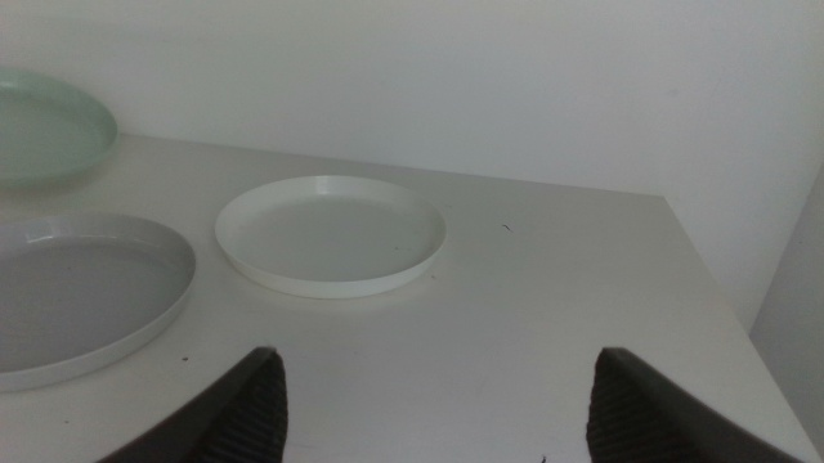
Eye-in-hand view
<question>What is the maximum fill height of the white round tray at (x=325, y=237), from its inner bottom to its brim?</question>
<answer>roughly 0.6 inches</answer>
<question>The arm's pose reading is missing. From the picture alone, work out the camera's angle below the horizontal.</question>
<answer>roughly 29°</answer>
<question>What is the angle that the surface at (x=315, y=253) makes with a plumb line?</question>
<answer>roughly 89°</answer>
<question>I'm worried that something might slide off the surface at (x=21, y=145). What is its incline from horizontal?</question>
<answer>roughly 13°</answer>
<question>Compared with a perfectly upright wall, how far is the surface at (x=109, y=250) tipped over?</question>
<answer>roughly 89°</answer>
